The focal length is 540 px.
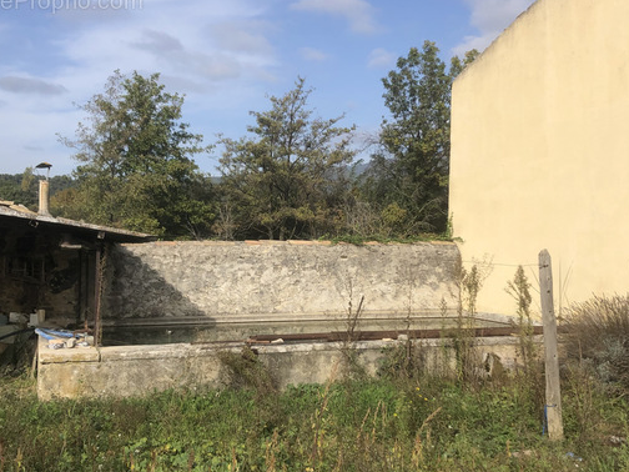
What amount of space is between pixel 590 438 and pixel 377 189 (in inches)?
796

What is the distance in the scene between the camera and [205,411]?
6.11 metres

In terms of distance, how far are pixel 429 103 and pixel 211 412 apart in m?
20.9

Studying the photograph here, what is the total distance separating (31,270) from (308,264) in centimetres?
628

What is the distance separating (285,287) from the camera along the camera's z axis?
1319 centimetres

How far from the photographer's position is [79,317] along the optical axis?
9.96 metres

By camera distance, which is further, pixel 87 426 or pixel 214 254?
pixel 214 254

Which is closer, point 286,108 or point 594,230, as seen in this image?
point 594,230

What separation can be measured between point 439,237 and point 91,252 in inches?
360

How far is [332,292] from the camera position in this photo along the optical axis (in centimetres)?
1344

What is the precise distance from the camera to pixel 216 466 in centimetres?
443

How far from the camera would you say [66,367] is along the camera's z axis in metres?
6.59

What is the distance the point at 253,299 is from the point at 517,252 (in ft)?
20.6

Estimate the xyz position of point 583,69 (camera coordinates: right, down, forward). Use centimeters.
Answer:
(520, -322, 1055)

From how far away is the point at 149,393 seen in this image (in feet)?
22.2

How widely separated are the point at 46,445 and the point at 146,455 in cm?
88

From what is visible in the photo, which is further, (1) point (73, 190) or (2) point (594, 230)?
(1) point (73, 190)

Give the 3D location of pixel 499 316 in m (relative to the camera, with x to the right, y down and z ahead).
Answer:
(4.25, 1.85, 12.40)

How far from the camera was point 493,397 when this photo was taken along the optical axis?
6284 mm

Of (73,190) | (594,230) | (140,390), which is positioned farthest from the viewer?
(73,190)

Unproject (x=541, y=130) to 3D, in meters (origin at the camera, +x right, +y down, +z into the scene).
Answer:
(4.87, -2.27, 11.71)

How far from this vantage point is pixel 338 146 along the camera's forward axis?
25.1 meters

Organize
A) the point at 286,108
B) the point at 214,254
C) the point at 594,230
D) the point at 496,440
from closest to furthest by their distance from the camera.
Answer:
1. the point at 496,440
2. the point at 594,230
3. the point at 214,254
4. the point at 286,108
